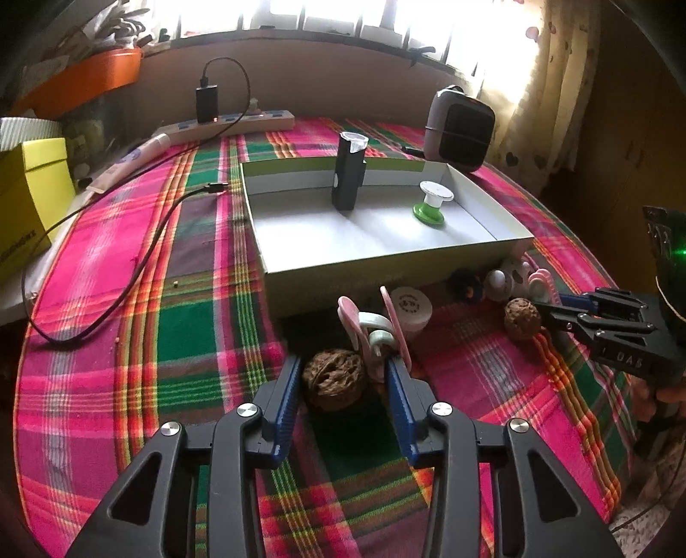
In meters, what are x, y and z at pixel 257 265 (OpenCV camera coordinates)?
(-0.058, -0.017, 0.172)

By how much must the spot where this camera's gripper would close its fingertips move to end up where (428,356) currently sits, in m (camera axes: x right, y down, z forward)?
(0.050, 0.003, 0.016)

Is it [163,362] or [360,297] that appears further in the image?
[360,297]

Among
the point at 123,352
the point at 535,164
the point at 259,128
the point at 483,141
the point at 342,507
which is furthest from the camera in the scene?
the point at 535,164

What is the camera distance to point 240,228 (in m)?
0.196

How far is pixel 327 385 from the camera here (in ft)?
0.336

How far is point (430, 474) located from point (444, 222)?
0.730ft

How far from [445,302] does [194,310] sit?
0.542 ft

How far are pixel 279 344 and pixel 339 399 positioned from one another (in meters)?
0.051

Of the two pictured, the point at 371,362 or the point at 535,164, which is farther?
the point at 535,164

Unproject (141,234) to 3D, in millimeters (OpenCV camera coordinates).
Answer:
(-175, -50, 176)

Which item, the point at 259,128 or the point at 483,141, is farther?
the point at 259,128

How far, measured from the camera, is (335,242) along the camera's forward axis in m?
0.197

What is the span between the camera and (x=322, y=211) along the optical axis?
222 millimetres

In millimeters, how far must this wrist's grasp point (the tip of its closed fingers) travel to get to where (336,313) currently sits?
35

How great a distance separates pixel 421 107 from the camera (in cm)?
59.3

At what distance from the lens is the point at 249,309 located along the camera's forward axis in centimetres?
14.9

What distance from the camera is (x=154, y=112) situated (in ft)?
1.188

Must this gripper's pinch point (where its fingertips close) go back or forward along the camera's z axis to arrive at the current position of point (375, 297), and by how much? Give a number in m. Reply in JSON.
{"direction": "forward", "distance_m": 0.033}

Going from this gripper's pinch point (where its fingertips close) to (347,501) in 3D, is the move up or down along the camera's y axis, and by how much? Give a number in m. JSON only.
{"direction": "down", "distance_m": 0.057}

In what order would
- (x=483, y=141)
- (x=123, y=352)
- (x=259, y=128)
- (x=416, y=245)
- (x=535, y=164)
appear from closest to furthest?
(x=123, y=352)
(x=416, y=245)
(x=483, y=141)
(x=259, y=128)
(x=535, y=164)

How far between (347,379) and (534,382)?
0.139 m

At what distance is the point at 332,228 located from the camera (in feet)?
0.684

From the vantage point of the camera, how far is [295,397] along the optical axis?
0.098m

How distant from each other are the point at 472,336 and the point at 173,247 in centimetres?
22.7

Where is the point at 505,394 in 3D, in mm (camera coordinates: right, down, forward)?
(101, 64, 133)

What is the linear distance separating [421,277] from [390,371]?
8.4 centimetres
